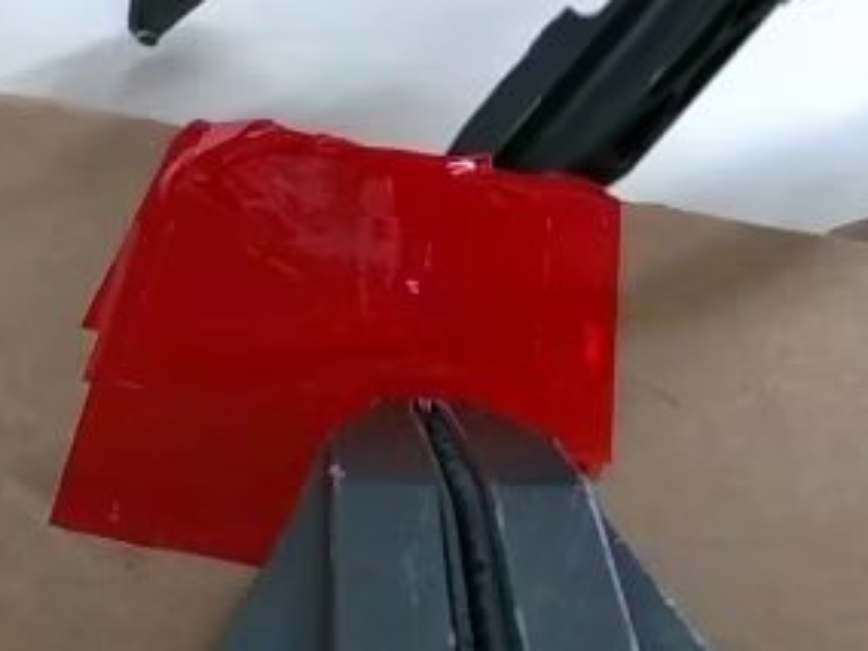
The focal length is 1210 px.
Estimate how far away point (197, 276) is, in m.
0.112
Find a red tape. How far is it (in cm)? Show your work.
Position in the image: (301, 279)
Endpoints: (91, 314), (612, 404)
Apparent size = √((612 − 91)² + (404 − 314)²) = 529 px
Actual size ≈ 4.9 cm
Distance = focal length × actual size / apparent size = 1210 × 4.9 / 529 = 11.2 cm
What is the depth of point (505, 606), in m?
0.068
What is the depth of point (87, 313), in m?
0.113
